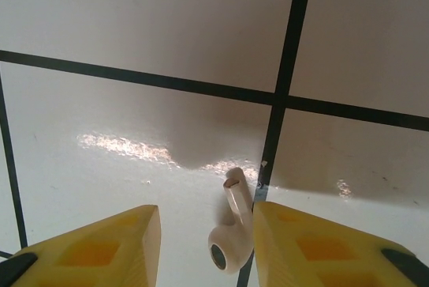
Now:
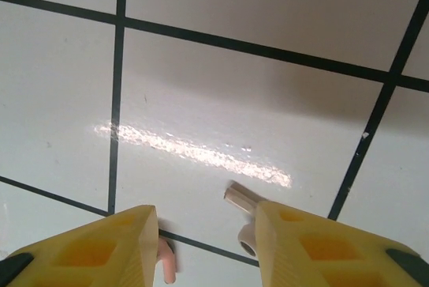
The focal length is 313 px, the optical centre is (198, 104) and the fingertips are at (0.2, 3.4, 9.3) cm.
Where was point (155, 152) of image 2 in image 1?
[57, 191]
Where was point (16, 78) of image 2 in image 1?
out of view
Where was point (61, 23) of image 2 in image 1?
out of view
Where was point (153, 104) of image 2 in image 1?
[44, 141]
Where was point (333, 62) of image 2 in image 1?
[218, 86]
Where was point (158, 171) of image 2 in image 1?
[63, 211]
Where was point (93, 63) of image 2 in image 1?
out of view
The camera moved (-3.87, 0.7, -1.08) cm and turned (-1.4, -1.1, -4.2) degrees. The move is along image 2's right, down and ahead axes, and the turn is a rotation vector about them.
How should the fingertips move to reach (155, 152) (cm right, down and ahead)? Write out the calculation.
In image 1: (57, 191)
Lens distortion: small
Corrected for the turn = (57, 191) rotated by (1.4, 1.1, 4.2) degrees = (59, 172)
Shift in x = 59 − 155 = -96 px
Pixels from centre = 59 − 198 = -139 px
Depth = (focal length × move right − pixels from centre × move ahead) ÷ shift = (313 × (-3.87) − (-139) × (-1.08)) ÷ (-96) = (-1211.31 − 150.12) ÷ (-96) = -1361.43 ÷ (-96) = 14.2 cm
Right of the camera = (x − centre x) × depth ÷ focal length = (155 − 198) × 14.2 ÷ 313 = -2.0 cm
Down from the camera = (y − centre y) × depth ÷ focal length = (152 − 104) × 14.2 ÷ 313 = 2.2 cm
Offset = (right, down, depth) − fingertips = (-2.0, 2.2, 14.2) − (0.2, 3.4, 9.3) = (-2.2, -1.2, 4.9) cm
Between the fingers? no
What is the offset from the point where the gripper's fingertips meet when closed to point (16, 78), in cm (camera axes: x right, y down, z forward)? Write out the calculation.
In image 1: out of view, so can't triangulate
Estimated depth ≈ 14.4 cm
Right of the camera = (x − centre x) × depth ÷ focal length = (16 − 198) × 14.4 ÷ 313 = -8.4 cm
Down from the camera = (y − centre y) × depth ÷ focal length = (78 − 104) × 14.4 ÷ 313 = -1.2 cm
Offset = (right, down, depth) − fingertips = (-8.4, -1.2, 14.4) − (0.2, 3.4, 9.3) = (-8.6, -4.6, 5.1) cm
Between the fingers? no
